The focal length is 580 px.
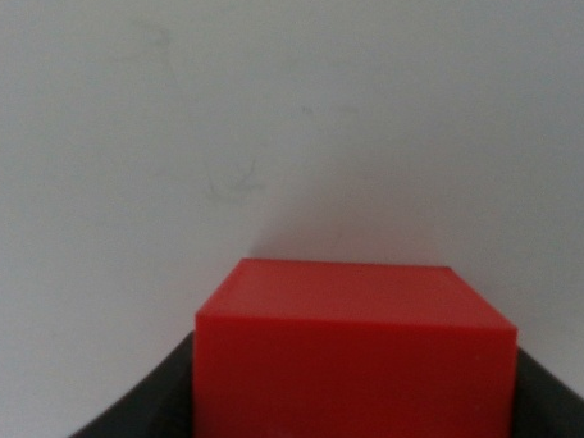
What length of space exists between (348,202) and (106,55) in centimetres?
6.8

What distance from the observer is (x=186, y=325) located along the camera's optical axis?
148mm

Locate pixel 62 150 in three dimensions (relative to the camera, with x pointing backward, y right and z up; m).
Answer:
(-0.144, -0.056, 0.017)

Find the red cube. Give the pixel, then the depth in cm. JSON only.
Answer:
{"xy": [356, 363], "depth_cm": 9.3}

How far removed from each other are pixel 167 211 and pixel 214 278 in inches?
0.80

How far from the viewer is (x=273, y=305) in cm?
10.1

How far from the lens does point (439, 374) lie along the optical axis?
0.094 metres

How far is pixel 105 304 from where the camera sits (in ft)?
0.487

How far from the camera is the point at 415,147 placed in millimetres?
141

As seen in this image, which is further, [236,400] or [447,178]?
[447,178]

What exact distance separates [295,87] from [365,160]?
2.5 centimetres

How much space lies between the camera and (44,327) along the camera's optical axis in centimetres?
15.0

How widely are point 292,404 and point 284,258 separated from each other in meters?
0.055

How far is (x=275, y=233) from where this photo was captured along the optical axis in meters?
0.144

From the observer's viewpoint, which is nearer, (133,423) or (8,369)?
(133,423)

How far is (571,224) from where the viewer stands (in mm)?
141

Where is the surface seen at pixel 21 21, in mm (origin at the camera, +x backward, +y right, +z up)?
(-141, -64, 47)
